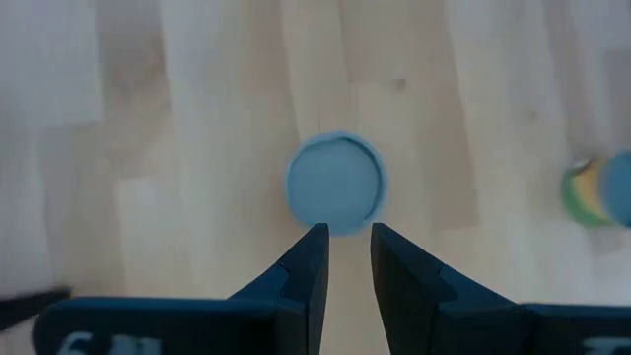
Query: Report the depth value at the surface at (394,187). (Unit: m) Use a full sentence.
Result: Relative to the camera, the surface at (394,187) sits at a depth of 0.258m.
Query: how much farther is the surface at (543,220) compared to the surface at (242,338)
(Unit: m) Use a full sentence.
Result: Behind the surface at (242,338), at a greater camera distance, sits the surface at (543,220), by 0.233m.
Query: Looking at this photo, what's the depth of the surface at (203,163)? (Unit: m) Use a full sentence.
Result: The picture puts the surface at (203,163) at a depth of 0.245m.
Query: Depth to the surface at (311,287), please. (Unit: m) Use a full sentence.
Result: The distance between the lens and the surface at (311,287) is 0.062m.
